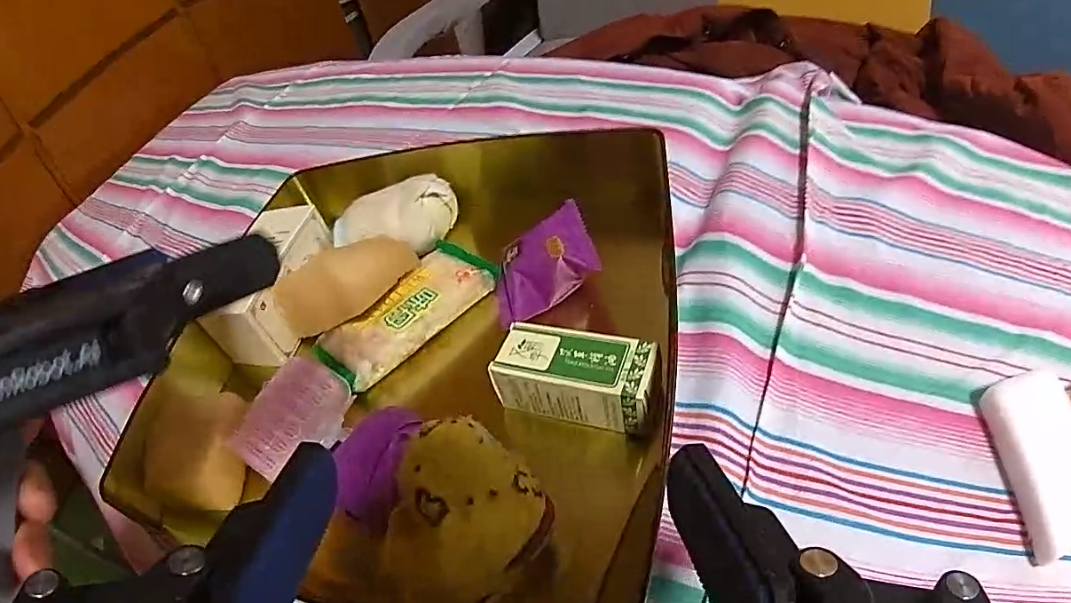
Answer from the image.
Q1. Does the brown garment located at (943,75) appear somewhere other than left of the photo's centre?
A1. yes

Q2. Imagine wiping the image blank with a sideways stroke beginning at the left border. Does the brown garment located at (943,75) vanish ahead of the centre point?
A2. no

